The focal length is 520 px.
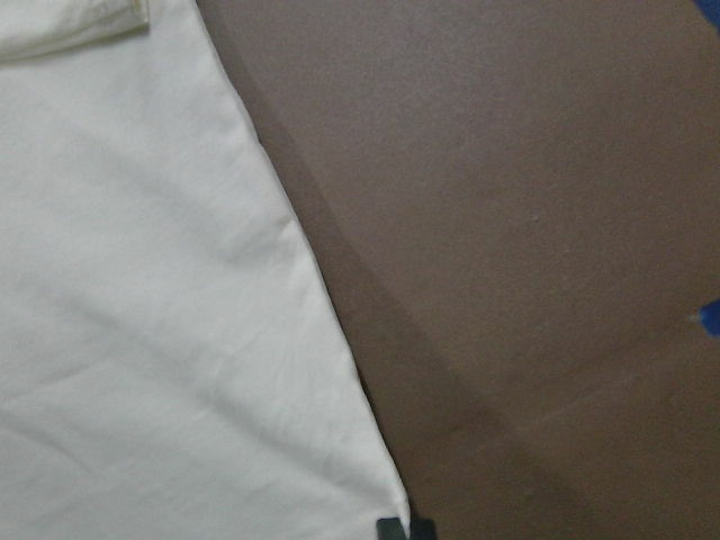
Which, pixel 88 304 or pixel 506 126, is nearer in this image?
pixel 506 126

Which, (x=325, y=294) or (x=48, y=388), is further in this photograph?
(x=48, y=388)

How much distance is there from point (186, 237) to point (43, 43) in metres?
0.119

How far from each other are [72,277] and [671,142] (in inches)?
9.22

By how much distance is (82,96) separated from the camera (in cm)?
22.9

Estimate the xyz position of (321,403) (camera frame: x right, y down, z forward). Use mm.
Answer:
(-14, 48, 186)

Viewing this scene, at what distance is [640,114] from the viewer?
0.586 feet

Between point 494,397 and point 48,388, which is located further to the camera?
point 48,388

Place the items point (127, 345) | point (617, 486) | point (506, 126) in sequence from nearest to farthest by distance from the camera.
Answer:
point (617, 486) < point (506, 126) < point (127, 345)

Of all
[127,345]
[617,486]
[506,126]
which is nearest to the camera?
[617,486]

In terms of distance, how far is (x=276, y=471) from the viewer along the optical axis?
0.616 feet

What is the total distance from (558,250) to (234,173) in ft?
0.413

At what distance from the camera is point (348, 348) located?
189 mm

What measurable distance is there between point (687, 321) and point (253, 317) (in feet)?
0.488

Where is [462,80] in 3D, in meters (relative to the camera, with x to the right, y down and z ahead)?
(0.038, -0.070, 0.194)

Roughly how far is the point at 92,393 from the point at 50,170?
9.9 centimetres

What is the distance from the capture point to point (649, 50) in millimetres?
181

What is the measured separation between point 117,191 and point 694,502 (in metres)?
0.238

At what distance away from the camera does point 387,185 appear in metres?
0.195

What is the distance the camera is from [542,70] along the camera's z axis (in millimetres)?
188

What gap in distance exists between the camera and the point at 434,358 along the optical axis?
0.600 ft

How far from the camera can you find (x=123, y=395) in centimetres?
20.6

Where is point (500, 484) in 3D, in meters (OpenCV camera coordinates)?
(0.046, 0.072, 0.173)
